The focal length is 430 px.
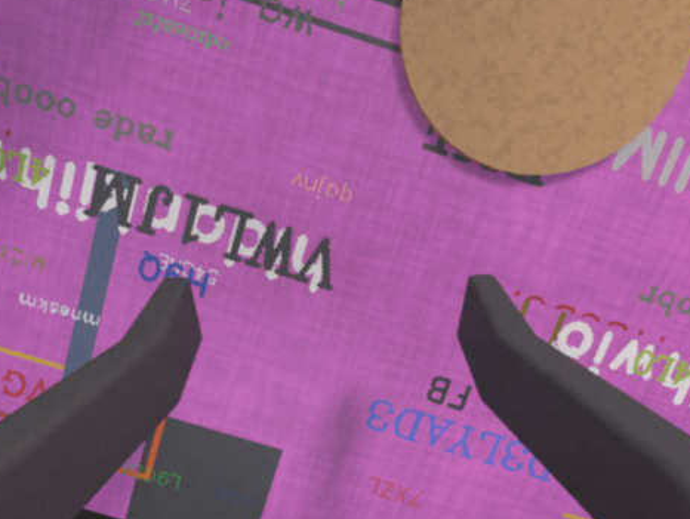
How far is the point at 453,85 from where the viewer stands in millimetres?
145

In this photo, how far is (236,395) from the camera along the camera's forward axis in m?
0.166

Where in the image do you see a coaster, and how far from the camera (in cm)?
[545, 63], 14.5 cm

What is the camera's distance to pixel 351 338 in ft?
0.536

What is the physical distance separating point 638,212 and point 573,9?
0.072m

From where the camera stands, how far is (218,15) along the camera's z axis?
144 mm

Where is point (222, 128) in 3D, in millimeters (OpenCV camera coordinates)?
(-43, -45, 150)

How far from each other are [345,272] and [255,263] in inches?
1.31

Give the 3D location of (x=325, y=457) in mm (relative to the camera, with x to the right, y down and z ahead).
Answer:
(-8, 78, 171)

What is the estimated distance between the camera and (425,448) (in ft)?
0.562

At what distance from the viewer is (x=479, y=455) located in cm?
17.2

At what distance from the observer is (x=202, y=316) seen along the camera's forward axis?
6.33 inches

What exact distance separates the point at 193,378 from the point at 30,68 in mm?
122

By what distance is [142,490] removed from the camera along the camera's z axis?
0.565 ft

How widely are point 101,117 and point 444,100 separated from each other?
118 millimetres
